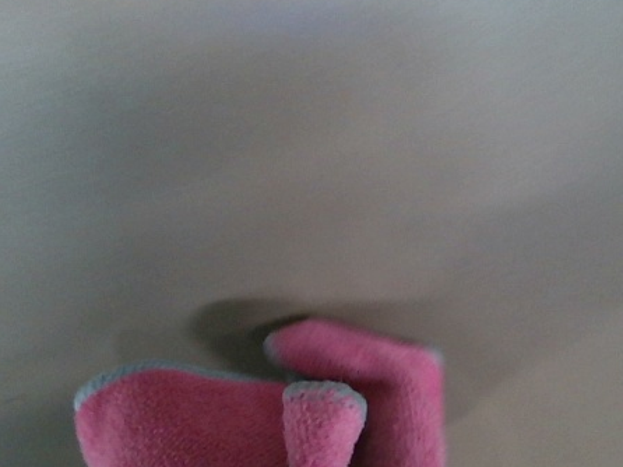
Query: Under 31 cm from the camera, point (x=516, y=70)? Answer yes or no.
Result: yes
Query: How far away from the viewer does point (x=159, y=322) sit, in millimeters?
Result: 223 mm
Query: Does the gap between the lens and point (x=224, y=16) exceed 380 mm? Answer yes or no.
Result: no
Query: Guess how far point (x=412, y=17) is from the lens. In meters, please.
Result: 0.177 m
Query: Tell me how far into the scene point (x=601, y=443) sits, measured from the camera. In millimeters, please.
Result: 238 mm
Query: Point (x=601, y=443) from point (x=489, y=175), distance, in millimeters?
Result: 147 mm
